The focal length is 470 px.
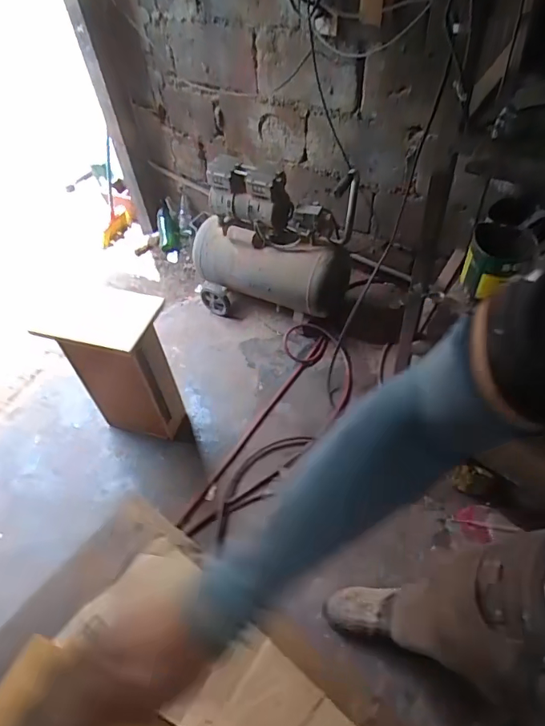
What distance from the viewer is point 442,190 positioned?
1.049 meters

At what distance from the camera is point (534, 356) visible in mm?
260

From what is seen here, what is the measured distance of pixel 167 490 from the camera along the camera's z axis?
1553 mm

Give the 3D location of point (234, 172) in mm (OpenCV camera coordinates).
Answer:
(-130, -646, 1609)

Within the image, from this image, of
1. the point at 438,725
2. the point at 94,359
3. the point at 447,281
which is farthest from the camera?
the point at 447,281

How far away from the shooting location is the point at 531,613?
0.536m

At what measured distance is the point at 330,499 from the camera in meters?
0.393

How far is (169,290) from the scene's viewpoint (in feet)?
7.367

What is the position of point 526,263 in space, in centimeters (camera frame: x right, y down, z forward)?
(66.8, -26.3, 125.2)

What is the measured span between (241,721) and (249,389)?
1.121 meters

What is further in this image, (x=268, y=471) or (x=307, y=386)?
(x=307, y=386)

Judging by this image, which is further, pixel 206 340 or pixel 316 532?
pixel 206 340

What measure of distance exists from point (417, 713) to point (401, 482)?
1.036 metres

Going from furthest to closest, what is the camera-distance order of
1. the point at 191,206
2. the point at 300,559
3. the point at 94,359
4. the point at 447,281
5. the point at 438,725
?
the point at 191,206
the point at 447,281
the point at 94,359
the point at 438,725
the point at 300,559

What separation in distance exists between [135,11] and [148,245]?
107.1 centimetres

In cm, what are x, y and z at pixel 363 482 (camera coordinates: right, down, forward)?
(7.4, 9.8, 38.9)

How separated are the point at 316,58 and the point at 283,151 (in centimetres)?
41.1

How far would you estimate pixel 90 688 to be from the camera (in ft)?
1.092

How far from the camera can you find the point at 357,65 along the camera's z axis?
153.3cm

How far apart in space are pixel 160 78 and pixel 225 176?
71.5 cm

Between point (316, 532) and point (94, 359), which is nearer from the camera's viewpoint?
point (316, 532)

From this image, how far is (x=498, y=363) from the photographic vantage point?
10.79 inches

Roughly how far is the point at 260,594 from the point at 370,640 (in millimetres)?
1048
